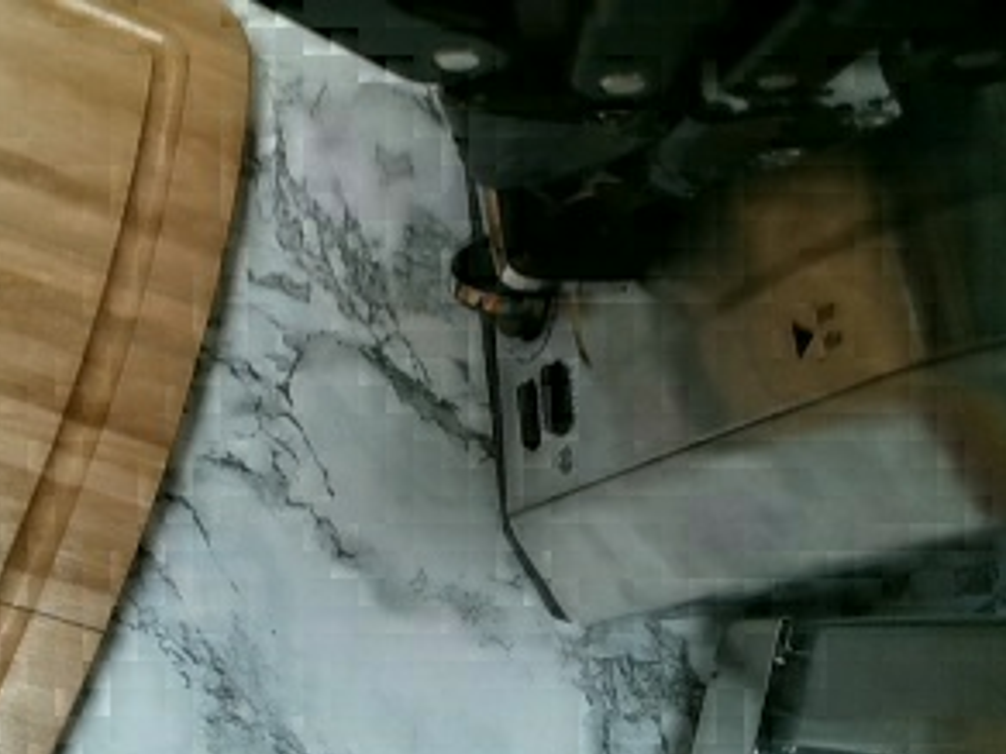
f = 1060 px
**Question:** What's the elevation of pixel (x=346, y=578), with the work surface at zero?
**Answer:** Its height is 0.0 centimetres.

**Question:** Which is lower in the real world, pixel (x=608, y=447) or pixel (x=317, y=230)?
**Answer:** Pixel (x=317, y=230) is lower.

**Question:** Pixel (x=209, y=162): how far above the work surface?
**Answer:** It's 1.9 centimetres up.

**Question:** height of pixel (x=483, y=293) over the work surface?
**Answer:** It's 6.2 centimetres up.

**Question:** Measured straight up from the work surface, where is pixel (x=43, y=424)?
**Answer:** It's 1.8 centimetres up.

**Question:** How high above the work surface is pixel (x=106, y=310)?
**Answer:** Its height is 1.6 centimetres.

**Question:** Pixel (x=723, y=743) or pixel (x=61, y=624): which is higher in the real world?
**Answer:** Pixel (x=723, y=743) is higher.

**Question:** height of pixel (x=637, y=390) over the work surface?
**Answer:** It's 9.6 centimetres up.

